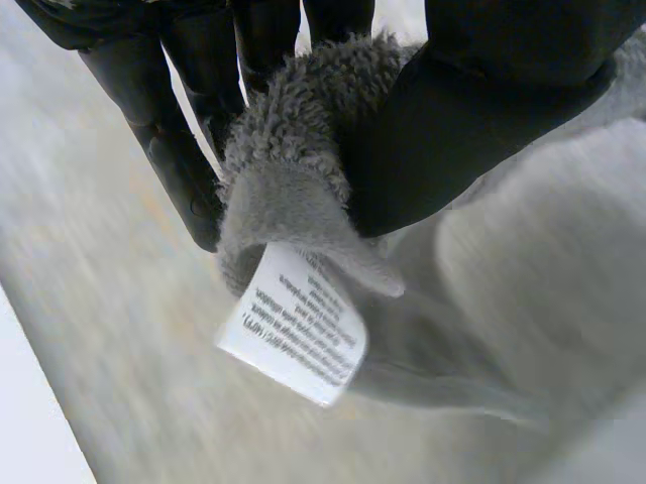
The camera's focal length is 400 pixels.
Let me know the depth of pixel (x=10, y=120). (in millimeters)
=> Around 597 mm.
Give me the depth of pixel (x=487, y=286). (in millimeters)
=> Roughly 554 mm.
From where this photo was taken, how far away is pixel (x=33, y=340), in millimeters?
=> Close to 520 mm.
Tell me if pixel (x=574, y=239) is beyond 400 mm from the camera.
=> Yes.
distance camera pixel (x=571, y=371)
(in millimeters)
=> I'd estimate 529 mm.
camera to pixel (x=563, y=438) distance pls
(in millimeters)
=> Looks like 508 mm.
